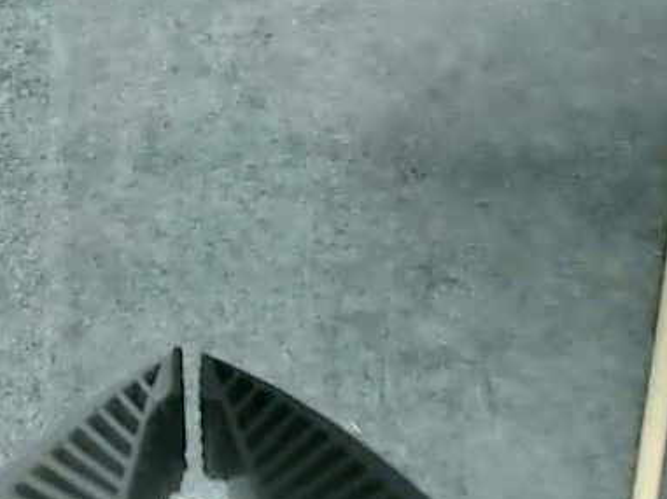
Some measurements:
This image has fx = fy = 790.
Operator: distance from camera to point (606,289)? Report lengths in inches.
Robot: That's 8.6 inches.
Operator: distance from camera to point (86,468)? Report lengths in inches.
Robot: That's 3.9 inches.
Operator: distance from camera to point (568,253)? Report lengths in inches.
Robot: That's 8.6 inches.
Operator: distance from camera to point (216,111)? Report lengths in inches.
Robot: That's 9.1 inches.
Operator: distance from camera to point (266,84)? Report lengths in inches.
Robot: That's 9.1 inches.
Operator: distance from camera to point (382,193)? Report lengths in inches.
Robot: That's 8.9 inches.
